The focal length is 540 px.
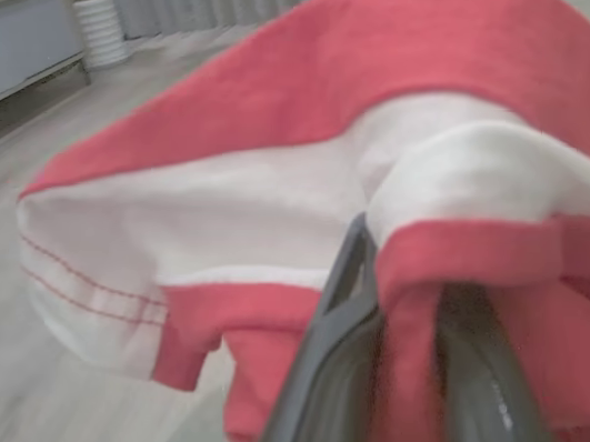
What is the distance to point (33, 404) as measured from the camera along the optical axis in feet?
3.257

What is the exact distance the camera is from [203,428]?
0.379m

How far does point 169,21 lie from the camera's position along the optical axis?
12.257 feet

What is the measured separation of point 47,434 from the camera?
926 mm

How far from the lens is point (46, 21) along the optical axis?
8.588 feet

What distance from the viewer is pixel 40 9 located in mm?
2577

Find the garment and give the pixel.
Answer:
[466, 46]
